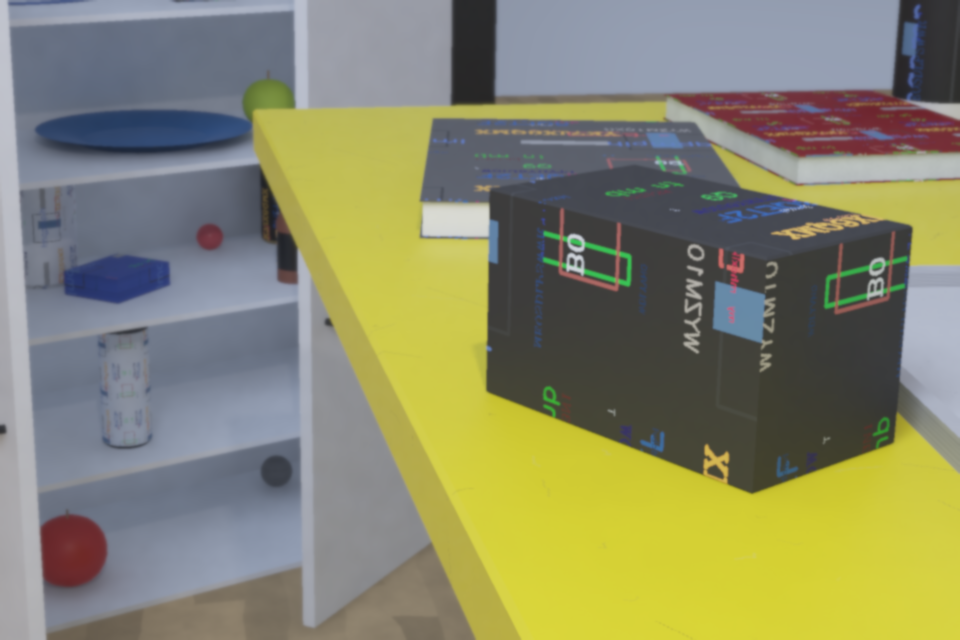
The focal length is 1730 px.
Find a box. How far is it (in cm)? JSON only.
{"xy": [698, 320], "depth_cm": 51.5}
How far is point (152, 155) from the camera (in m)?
1.801
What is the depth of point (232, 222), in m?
2.116
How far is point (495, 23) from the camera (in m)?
3.052
